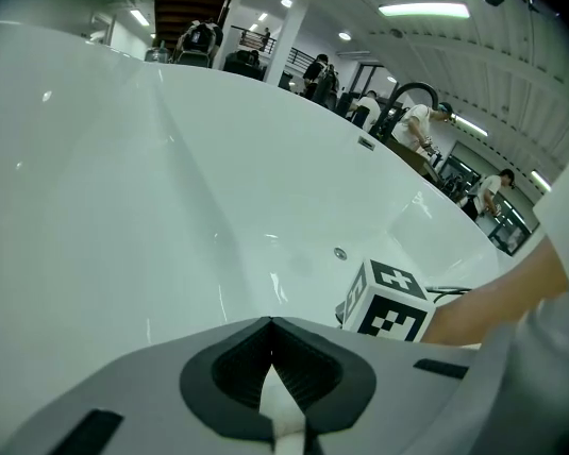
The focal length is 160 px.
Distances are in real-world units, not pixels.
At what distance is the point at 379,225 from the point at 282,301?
0.778 meters

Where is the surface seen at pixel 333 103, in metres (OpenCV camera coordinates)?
(0.170, -0.418, 0.470)

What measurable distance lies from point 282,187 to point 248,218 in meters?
0.146

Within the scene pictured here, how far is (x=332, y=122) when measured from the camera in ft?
1.508

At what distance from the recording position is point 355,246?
0.762 metres

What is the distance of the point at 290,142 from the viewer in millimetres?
443

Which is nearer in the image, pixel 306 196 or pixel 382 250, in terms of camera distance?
pixel 306 196

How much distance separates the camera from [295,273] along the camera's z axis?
0.499m

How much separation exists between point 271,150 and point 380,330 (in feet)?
1.493

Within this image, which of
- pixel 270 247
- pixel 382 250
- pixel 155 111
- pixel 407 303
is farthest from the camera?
pixel 382 250

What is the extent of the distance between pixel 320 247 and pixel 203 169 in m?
0.501

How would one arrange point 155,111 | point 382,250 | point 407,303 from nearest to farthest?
1. point 407,303
2. point 155,111
3. point 382,250

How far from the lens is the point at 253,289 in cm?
39.7

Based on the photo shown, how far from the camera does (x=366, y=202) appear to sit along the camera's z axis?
731mm

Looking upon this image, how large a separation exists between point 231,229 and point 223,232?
30 mm

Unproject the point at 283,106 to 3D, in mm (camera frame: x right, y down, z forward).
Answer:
(3, -324, 381)

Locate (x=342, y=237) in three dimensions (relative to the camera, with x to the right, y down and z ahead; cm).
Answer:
(27.8, 4.6, 74.6)

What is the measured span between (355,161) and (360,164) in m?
0.031

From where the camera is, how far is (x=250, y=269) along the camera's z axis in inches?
17.24

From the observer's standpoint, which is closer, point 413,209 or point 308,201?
point 308,201

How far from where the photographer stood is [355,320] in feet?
0.392

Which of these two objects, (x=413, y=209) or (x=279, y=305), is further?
(x=413, y=209)

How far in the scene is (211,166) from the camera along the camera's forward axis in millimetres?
379
